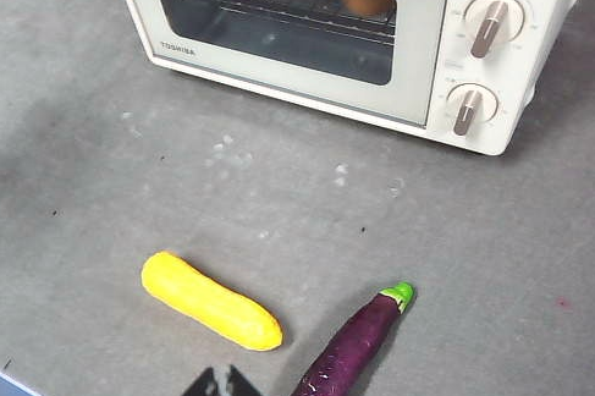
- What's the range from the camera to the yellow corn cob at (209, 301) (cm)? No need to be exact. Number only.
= 43
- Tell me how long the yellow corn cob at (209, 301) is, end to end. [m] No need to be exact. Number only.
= 0.13
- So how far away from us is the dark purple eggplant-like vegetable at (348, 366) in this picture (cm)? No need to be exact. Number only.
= 39
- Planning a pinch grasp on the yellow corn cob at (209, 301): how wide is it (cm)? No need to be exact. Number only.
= 3
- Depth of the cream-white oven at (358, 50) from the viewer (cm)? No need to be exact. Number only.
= 44
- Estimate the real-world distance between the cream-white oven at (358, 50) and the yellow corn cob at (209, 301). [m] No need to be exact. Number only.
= 0.23
